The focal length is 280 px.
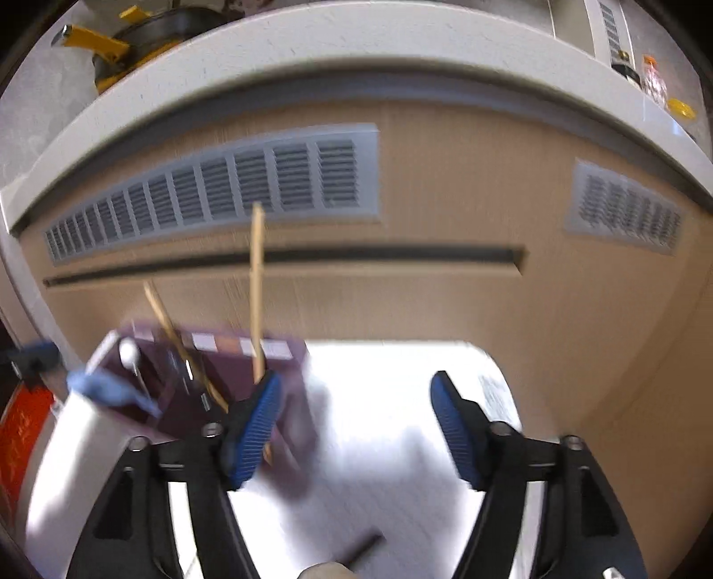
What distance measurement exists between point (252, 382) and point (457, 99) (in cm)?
26.7

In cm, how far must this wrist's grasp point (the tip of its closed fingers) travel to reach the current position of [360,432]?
12.3

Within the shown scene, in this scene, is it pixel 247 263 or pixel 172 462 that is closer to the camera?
pixel 172 462

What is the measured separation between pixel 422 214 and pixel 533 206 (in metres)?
0.112

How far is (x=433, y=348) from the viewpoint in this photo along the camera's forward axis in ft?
0.981

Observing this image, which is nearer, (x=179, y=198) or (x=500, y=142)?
(x=500, y=142)

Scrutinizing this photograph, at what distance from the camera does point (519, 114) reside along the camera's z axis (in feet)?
0.519

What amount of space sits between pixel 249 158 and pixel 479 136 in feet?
0.637

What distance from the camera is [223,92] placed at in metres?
0.156

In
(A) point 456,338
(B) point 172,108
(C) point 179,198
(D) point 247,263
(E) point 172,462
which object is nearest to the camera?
(E) point 172,462

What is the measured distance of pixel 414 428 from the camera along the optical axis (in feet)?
0.733

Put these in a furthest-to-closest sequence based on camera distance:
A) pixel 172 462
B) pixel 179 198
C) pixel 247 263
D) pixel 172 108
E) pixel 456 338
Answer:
pixel 456 338 > pixel 247 263 > pixel 179 198 > pixel 172 108 > pixel 172 462

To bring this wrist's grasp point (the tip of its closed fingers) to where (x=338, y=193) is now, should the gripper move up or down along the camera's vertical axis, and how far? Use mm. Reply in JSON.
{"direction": "up", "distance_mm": 128}

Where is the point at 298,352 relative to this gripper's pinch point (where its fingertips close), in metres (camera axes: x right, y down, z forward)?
(-0.036, -0.005, 0.038)

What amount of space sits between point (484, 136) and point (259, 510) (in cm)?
35.4

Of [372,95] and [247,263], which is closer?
[372,95]

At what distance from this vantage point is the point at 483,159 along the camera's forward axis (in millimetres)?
189

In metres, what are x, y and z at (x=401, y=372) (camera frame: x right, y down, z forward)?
(0.049, 0.073, 0.277)

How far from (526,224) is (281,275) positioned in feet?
0.815

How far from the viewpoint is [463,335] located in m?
0.303

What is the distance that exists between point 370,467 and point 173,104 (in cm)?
34.9

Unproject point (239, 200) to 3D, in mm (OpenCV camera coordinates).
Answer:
(-106, -93, 223)

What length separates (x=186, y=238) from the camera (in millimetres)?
247

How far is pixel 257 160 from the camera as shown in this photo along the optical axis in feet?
0.659

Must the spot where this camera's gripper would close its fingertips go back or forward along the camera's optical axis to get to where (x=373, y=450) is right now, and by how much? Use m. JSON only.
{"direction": "forward", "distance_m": 0.079}

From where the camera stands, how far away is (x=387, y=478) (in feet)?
0.616

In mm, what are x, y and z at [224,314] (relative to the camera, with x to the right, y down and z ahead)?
(-159, 15, 309)
